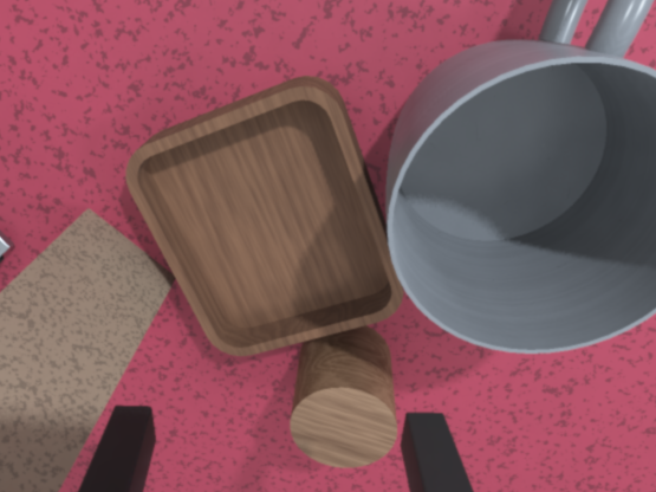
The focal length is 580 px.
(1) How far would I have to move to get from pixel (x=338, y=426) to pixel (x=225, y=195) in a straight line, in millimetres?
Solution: about 105 millimetres
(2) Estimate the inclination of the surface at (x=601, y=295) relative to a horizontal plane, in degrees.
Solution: about 88°
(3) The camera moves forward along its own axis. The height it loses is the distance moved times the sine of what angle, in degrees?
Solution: about 64°
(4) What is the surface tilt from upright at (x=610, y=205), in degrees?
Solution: about 6°
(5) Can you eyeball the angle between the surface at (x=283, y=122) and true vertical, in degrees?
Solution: about 90°
